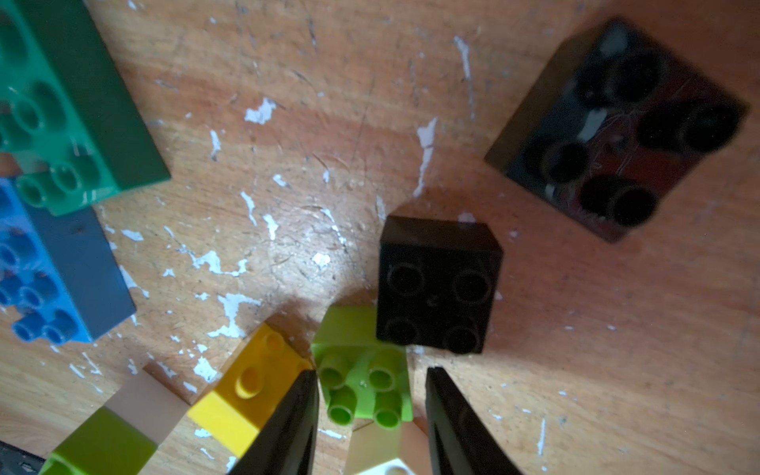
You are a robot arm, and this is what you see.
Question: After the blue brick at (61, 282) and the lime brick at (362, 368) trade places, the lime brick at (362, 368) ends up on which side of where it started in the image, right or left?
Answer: Left

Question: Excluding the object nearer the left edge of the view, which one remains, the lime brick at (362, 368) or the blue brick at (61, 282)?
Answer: The lime brick

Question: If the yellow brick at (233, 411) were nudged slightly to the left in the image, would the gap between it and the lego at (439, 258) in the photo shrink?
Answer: No

